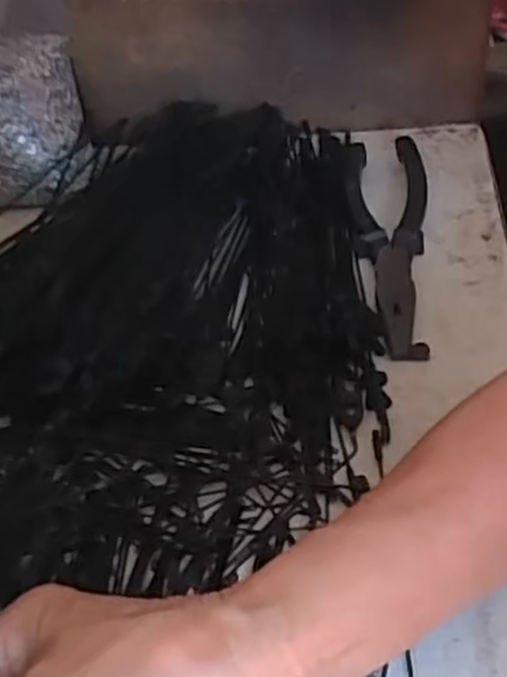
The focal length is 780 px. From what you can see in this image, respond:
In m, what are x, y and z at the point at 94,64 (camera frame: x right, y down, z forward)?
(-0.110, -0.192, 0.564)

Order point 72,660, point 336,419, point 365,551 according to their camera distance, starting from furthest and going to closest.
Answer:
point 336,419 → point 365,551 → point 72,660

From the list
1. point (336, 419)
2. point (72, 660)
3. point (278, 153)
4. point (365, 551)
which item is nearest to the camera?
point (72, 660)

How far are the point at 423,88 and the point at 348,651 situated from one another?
0.416 metres

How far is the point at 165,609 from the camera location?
0.793ft

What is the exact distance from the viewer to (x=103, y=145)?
0.597 meters

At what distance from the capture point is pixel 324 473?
1.224 feet

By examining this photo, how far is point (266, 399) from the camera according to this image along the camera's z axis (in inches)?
15.97

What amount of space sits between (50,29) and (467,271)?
1.076ft

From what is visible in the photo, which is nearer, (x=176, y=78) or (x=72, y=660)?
(x=72, y=660)

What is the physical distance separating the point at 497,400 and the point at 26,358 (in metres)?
0.239

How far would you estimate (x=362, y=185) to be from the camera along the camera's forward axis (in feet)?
1.713

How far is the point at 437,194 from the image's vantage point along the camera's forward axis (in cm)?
50.6

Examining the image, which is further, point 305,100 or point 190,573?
point 305,100

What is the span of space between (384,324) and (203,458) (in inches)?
4.85

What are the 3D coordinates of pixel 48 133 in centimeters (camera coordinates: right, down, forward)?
(-13.4, -13.5, 53.6)

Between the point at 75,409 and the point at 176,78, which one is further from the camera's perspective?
the point at 176,78

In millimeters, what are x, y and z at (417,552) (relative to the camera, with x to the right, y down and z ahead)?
(57, 74, 264)

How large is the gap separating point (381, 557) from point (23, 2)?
0.450m

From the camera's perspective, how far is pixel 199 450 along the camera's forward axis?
39.5cm

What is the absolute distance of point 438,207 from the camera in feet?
1.633

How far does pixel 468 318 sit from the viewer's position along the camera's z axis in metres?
0.429

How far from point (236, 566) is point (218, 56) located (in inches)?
13.99
